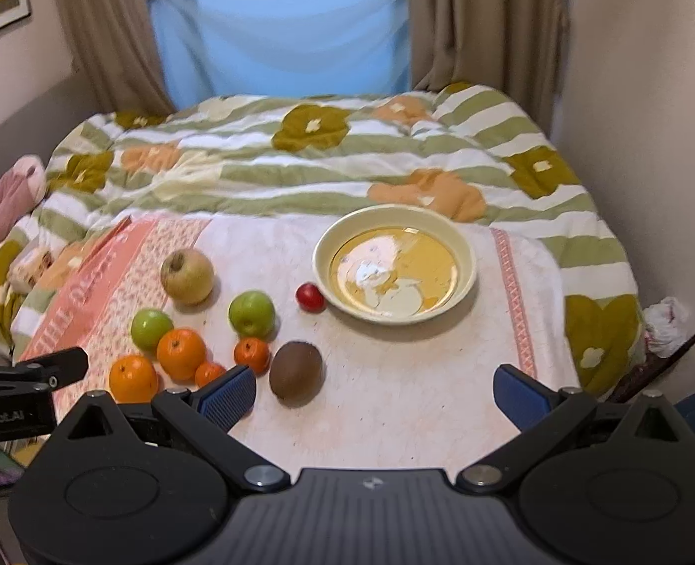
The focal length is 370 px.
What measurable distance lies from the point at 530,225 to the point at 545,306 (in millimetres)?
417

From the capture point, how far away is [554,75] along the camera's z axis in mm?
1154

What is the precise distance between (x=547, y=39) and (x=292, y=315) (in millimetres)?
1424

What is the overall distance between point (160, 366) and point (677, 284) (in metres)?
1.088

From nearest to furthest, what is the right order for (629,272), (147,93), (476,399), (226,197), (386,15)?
(476,399)
(629,272)
(226,197)
(386,15)
(147,93)

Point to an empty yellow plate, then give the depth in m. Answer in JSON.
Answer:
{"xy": [396, 264], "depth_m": 0.474}

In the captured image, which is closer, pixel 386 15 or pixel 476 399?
pixel 476 399

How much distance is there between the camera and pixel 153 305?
1.536ft

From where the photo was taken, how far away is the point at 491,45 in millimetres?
1083

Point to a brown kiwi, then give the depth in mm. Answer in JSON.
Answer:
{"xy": [297, 373], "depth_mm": 350}

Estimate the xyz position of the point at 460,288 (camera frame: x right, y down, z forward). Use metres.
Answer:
(0.130, 0.007, 0.416)

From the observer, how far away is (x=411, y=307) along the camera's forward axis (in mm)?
425

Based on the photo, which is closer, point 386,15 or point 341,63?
point 386,15

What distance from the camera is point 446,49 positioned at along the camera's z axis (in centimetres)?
109.5

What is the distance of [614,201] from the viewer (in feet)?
3.112

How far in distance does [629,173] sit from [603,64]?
39.3cm

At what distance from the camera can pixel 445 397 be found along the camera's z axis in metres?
0.353

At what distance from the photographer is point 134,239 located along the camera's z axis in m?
0.563

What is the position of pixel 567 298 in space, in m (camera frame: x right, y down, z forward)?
(0.427, 0.031, 0.635)
